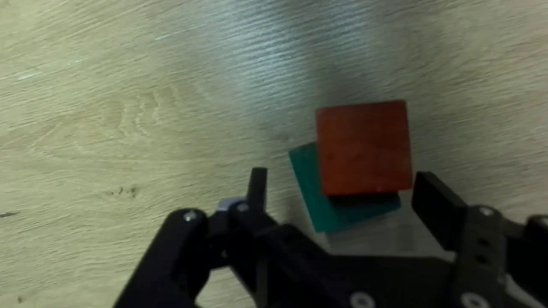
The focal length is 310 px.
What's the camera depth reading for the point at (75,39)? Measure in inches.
9.6 inches
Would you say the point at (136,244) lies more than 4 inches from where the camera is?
Yep
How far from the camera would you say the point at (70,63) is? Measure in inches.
9.7 inches
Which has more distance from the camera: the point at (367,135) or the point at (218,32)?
The point at (218,32)
